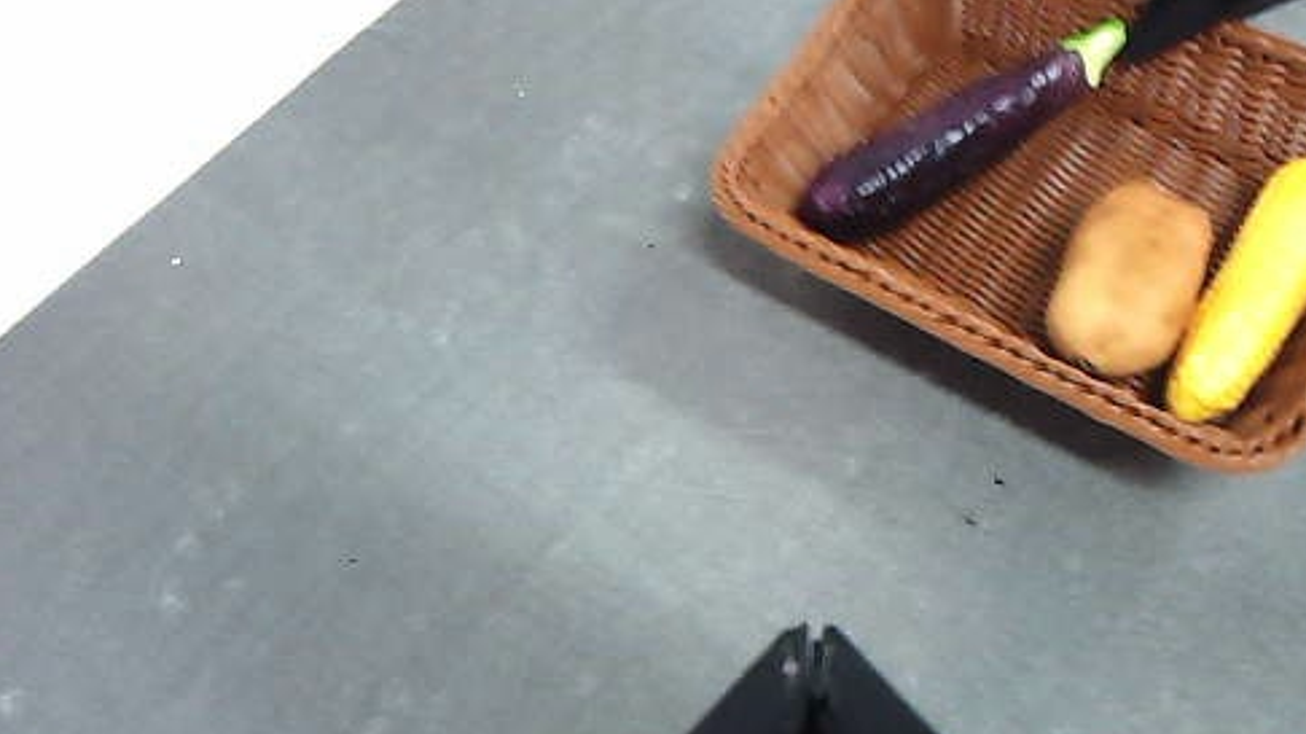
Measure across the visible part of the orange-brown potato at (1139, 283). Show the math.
True size ≈ 6.2 cm
Edges: (1062, 254), (1193, 303)
Size in pixels = sqrt((1193 - 1062)^2 + (303 - 254)^2) = 140 px
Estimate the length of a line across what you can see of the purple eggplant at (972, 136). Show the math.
True size ≈ 4.0 cm
Edges: (946, 95), (991, 165)
Size in pixels = sqrt((991 - 946)^2 + (165 - 95)^2) = 83 px
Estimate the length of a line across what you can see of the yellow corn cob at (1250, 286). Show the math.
True size ≈ 4.1 cm
Edges: (1217, 266), (1300, 316)
Size in pixels = sqrt((1300 - 1217)^2 + (316 - 266)^2) = 97 px
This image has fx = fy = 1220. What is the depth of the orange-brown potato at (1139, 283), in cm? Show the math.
Distance = focal length * true size / size in pixels = 1220 * 6.2 / 140 = 54.0 cm
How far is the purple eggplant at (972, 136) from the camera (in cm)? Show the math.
Distance = focal length * true size / size in pixels = 1220 * 4.0 / 83 = 58.8 cm
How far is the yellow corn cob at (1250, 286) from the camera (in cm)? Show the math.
Distance = focal length * true size / size in pixels = 1220 * 4.1 / 97 = 51.6 cm
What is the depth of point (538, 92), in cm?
76.1
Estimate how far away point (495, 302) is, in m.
0.670
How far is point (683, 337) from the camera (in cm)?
63.8
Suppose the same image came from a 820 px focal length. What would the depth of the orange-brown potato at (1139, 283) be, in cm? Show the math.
Distance = focal length * true size / size in pixels = 820 * 6.2 / 140 = 36.3 cm
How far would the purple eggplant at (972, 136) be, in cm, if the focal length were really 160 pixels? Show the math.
Distance = focal length * true size / size in pixels = 160 * 4.0 / 83 = 7.7 cm
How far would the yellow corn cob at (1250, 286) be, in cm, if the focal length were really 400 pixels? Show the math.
Distance = focal length * true size / size in pixels = 400 * 4.1 / 97 = 16.9 cm
